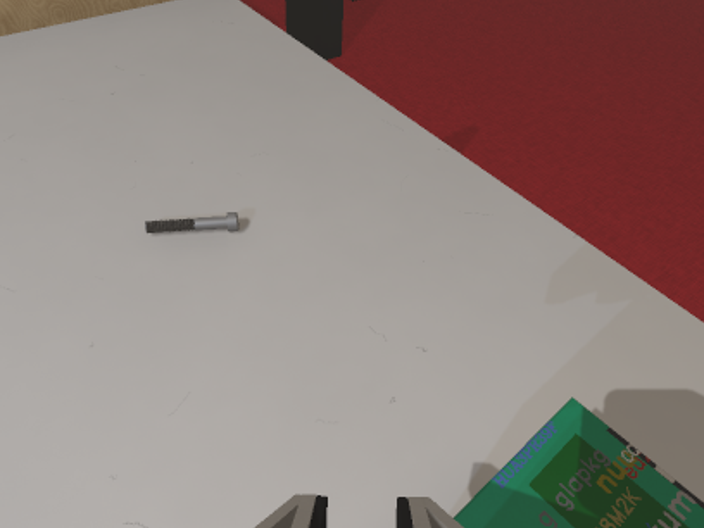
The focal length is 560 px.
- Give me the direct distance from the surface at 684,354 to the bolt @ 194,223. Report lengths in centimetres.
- 29.8 centimetres
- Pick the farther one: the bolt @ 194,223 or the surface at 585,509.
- The bolt @ 194,223
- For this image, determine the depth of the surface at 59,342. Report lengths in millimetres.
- 296 millimetres
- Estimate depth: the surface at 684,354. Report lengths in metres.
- 0.311 metres
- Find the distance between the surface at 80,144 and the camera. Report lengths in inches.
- 16.4 inches
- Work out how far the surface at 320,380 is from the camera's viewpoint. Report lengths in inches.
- 11.3 inches
